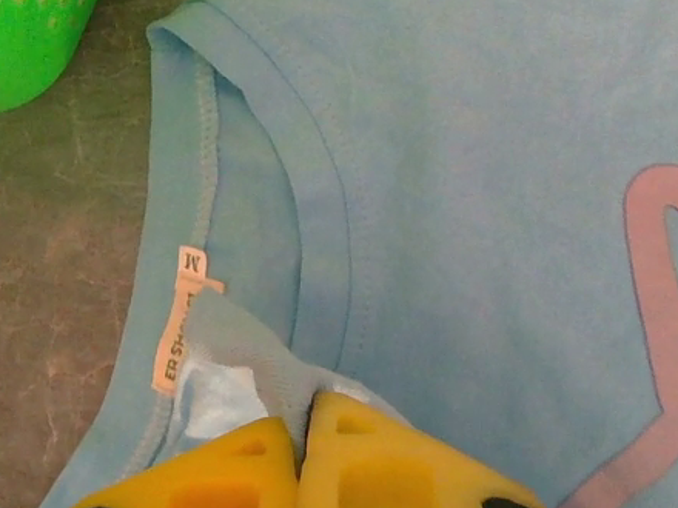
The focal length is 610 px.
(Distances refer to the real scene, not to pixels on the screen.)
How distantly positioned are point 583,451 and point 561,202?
7.5cm

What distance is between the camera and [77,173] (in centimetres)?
20.2

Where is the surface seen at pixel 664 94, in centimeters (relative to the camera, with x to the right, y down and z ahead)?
(9.8, -4.8, 18.7)

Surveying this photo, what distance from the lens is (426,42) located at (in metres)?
0.192

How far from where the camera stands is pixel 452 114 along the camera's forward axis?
0.629ft

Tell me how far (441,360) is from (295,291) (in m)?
0.051

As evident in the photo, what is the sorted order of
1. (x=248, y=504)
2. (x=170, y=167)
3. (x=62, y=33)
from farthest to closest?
(x=170, y=167) → (x=62, y=33) → (x=248, y=504)

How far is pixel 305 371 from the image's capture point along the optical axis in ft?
0.352

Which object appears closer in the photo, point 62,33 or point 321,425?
point 321,425

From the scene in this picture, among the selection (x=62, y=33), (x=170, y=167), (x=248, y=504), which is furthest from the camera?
(x=170, y=167)

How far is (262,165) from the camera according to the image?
197 millimetres

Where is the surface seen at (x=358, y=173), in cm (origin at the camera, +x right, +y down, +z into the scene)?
(0.6, -2.6, 19.4)

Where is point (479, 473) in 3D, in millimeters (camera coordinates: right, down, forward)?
(16, 25, 72)

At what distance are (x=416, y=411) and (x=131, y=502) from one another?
5.46 inches

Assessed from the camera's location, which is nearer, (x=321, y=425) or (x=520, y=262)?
(x=321, y=425)

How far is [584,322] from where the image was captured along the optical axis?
7.48 inches

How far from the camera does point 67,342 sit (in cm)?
20.3

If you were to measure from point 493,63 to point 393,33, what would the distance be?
1.30 inches

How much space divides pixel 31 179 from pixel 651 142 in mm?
203

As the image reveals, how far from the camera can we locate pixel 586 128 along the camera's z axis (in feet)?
0.619

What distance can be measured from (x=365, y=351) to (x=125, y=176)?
99 millimetres

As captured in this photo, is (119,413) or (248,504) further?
(119,413)

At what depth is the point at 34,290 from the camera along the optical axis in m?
0.204
